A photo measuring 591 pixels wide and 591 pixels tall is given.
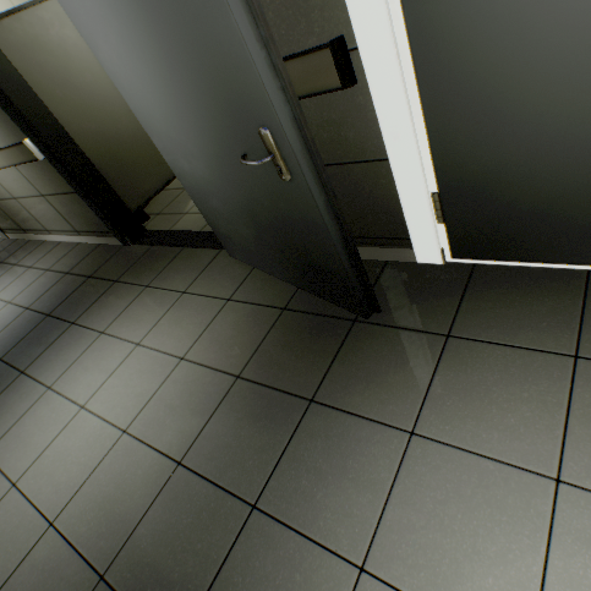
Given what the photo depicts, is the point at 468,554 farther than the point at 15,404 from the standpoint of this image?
No

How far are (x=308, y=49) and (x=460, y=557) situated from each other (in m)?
1.94

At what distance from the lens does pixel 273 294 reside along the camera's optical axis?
2.56m

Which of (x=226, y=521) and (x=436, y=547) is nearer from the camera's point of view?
(x=436, y=547)

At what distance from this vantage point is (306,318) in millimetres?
2264

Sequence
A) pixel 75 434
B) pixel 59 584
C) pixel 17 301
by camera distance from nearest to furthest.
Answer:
pixel 59 584
pixel 75 434
pixel 17 301

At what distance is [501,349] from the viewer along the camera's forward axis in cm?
163

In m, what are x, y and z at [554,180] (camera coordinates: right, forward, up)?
(1.04, 1.50, 0.46)

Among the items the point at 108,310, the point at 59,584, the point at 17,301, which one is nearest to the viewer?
the point at 59,584

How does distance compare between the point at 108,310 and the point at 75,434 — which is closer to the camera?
the point at 75,434

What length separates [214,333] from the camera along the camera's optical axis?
2521mm

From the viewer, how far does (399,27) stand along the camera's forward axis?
141cm

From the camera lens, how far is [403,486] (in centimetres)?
142

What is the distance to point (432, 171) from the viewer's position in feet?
5.79

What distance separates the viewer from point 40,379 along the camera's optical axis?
2.98 m

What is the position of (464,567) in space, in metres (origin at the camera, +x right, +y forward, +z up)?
(0.52, 1.19, -0.84)

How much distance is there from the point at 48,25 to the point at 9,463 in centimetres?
347

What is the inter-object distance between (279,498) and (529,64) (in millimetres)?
1837

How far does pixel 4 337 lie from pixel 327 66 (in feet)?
12.4

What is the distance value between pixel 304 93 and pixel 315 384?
53.3 inches

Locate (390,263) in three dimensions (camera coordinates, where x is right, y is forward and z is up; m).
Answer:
(0.57, 2.30, 0.19)

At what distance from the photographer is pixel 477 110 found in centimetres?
146

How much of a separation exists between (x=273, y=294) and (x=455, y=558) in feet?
5.61
